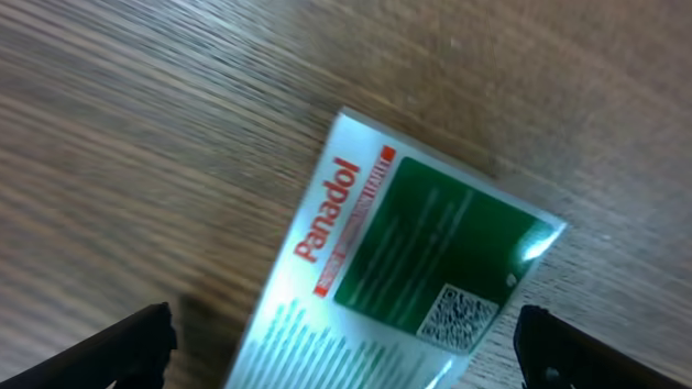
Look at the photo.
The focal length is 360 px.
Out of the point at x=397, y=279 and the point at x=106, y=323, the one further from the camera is the point at x=106, y=323.
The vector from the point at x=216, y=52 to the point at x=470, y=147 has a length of 6.7 cm.
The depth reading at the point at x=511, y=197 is 6.9 cm.
